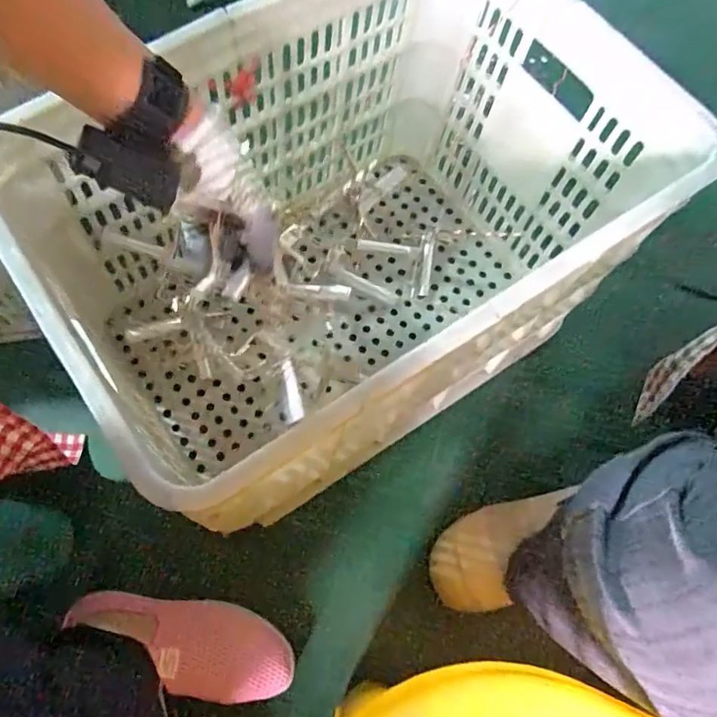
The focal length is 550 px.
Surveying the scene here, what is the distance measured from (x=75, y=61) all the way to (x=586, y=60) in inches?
17.21

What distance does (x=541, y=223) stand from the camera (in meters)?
0.68

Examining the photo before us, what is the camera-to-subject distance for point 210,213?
0.47 m

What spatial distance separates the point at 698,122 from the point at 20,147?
1.781 feet

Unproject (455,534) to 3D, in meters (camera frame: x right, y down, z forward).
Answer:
(0.102, 0.192, 0.586)

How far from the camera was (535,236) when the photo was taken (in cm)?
69.2

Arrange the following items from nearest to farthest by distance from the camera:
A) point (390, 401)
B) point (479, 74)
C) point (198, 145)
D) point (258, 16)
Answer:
point (198, 145) → point (390, 401) → point (258, 16) → point (479, 74)

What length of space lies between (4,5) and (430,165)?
56.1cm

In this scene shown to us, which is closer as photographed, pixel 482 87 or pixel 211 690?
pixel 211 690

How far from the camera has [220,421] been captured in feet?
2.02

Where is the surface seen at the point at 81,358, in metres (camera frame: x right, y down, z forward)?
(-0.188, 0.001, 0.351)

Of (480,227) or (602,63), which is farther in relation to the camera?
(480,227)

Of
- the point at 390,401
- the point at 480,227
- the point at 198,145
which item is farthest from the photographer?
the point at 480,227

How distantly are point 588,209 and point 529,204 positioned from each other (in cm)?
7.6

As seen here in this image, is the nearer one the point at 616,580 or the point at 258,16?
the point at 616,580

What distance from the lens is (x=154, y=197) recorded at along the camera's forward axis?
1.283 ft

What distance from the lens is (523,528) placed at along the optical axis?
583 millimetres

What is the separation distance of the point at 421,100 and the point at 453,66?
0.223 ft

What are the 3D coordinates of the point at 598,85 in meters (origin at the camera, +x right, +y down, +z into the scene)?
(0.211, -0.240, 0.548)

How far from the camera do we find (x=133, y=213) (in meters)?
0.56

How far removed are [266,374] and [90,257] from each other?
0.747 feet

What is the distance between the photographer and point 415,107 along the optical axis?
747 millimetres

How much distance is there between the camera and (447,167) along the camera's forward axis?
771mm
